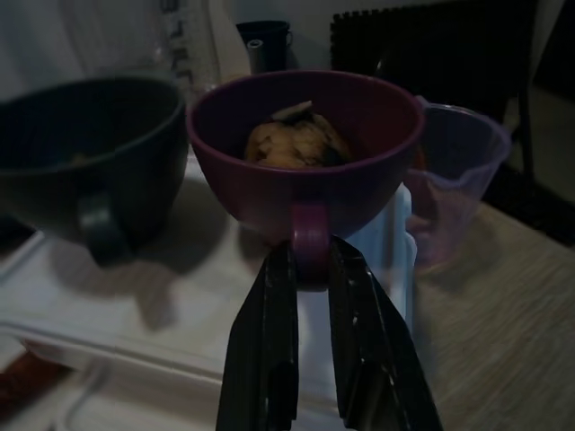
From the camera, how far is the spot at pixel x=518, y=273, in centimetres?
approximately 27.7 cm
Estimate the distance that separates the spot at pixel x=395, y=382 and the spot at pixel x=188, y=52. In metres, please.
approximately 0.431 m
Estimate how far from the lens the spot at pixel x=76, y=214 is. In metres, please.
approximately 0.148 m
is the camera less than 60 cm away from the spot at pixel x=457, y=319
yes
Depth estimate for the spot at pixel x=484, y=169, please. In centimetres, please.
approximately 21.9 cm
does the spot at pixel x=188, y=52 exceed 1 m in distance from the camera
no
